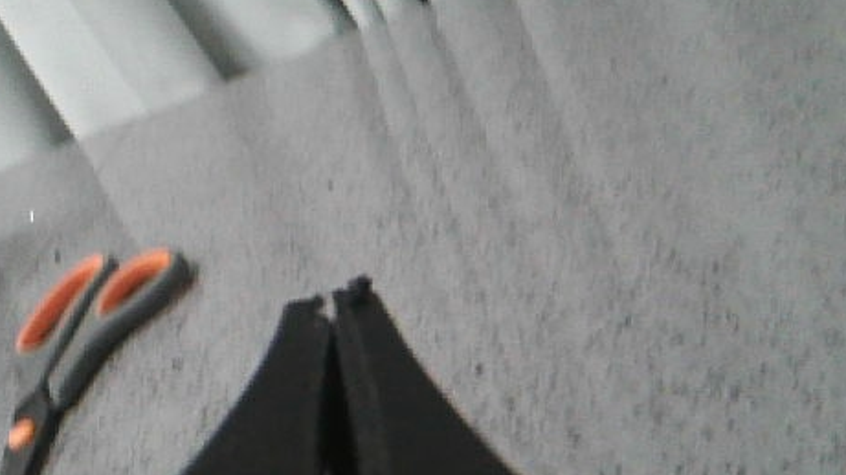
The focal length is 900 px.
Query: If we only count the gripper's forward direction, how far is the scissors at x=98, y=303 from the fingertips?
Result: Around 24.4cm forward.
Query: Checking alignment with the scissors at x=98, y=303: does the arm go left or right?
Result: Easy: left.
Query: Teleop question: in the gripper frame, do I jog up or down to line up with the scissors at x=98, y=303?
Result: It's down in the gripper's frame.
